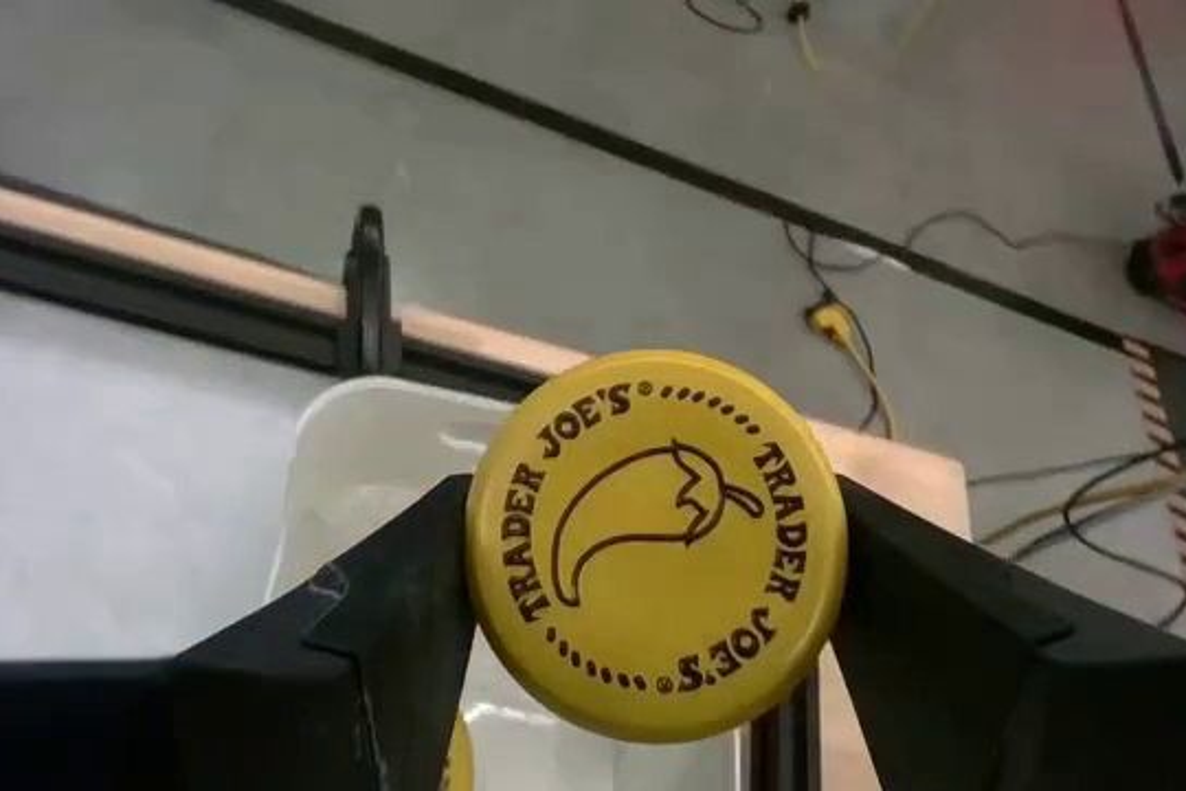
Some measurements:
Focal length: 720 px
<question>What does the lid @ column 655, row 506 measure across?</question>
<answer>The breadth of the lid @ column 655, row 506 is about 4.5 cm.</answer>
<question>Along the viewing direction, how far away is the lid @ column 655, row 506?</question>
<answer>The lid @ column 655, row 506 appears at a camera distance of 8.7 cm.</answer>
